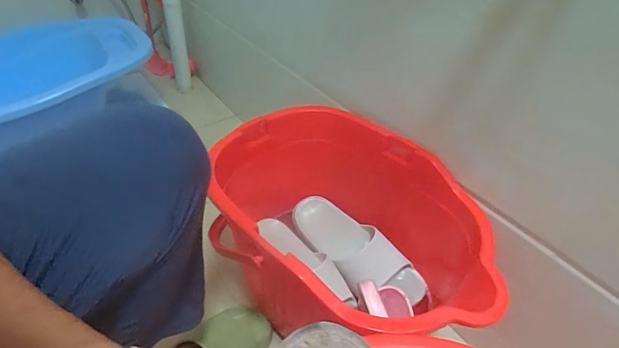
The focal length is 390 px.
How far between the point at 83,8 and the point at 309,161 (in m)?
1.219

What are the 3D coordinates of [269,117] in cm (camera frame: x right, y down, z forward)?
(-6.6, -9.3, 64.0)

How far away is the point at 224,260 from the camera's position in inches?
30.69

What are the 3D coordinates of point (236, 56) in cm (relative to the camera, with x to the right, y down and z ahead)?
(-21.0, -33.7, 110.2)

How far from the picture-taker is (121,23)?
3.632 feet

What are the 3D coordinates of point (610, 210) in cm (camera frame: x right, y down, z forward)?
(34.1, 4.2, 43.8)

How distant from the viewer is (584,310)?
48.6cm

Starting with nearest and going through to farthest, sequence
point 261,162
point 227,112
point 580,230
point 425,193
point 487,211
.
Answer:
point 580,230
point 487,211
point 425,193
point 261,162
point 227,112

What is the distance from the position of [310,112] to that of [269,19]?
1.921 ft

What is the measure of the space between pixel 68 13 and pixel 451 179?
1.483 metres

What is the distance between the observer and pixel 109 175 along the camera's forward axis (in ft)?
2.641

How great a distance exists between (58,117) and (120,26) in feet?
1.315

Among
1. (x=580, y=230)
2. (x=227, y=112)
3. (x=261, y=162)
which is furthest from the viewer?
(x=227, y=112)

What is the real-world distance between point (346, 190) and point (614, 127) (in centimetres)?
41.3

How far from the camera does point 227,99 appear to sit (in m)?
1.272

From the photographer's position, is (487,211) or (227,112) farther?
(227,112)

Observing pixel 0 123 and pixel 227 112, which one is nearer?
pixel 0 123

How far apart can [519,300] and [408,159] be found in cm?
25.4

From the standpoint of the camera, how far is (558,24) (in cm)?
41.1

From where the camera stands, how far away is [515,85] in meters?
0.497

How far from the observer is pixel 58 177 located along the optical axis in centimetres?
80.6

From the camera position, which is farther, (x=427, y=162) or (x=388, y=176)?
(x=388, y=176)

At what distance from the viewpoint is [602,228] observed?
44.8 centimetres
